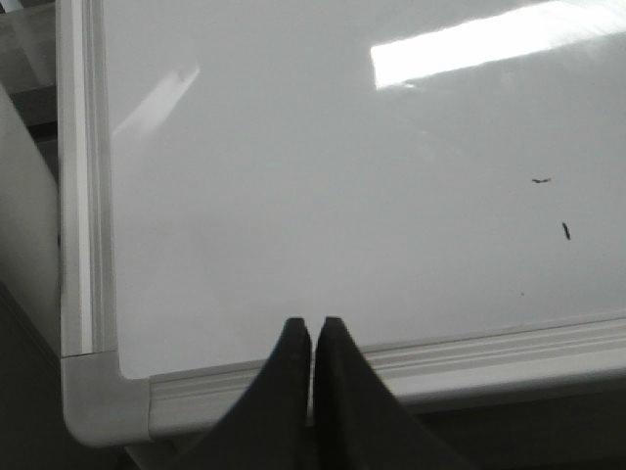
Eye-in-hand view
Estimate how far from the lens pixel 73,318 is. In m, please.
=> Around 0.173 metres
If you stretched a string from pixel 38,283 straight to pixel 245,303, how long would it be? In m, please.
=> Around 0.072 metres
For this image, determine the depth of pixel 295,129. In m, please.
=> Around 0.191 metres
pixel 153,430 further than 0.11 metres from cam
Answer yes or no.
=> Yes
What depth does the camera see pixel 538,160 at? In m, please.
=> Around 0.175 metres
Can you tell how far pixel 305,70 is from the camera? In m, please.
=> Around 0.195 metres
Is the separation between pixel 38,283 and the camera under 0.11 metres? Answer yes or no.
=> No
